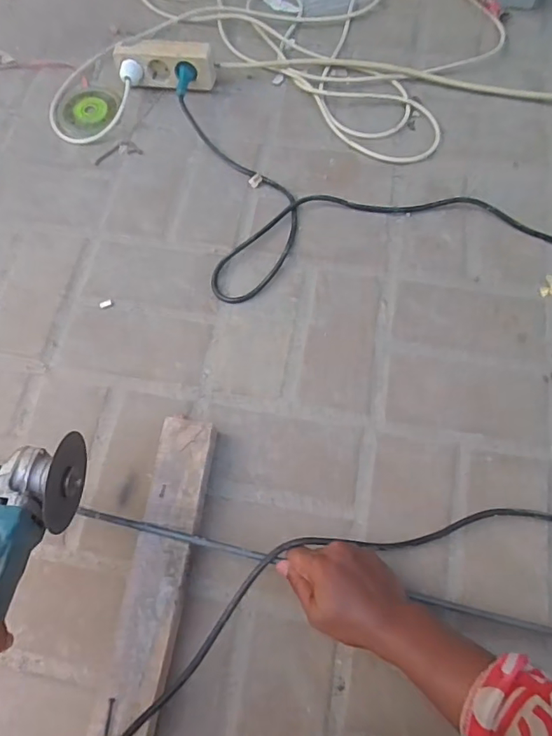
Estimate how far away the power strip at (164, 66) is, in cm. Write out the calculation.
Endpoints: (113, 61), (214, 67)
Real span ≈ 16.0 cm
Span in the image = √((214 − 113)² + (67 − 61)²) = 101 px
Focal length ≈ 490 px
Depth = focal length × real span / span in the image = 490 × 16.0 / 101 = 77.6 cm
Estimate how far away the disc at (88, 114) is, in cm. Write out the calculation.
Endpoints: (57, 114), (115, 114)
Real span ≈ 9.4 cm
Span in the image = 115 − 57 = 58 px
Depth = focal length × real span / span in the image = 490 × 9.4 / 58 = 79.4 cm
